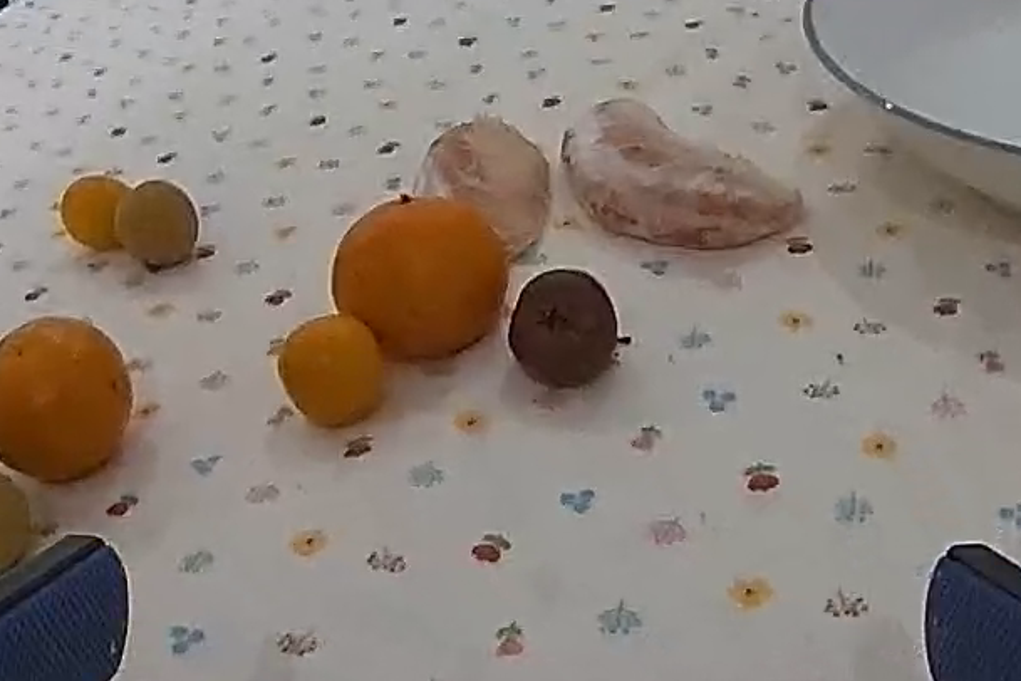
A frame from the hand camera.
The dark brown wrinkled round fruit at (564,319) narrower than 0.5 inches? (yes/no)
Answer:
no
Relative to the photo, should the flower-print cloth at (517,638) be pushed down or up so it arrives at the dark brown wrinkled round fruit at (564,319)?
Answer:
up
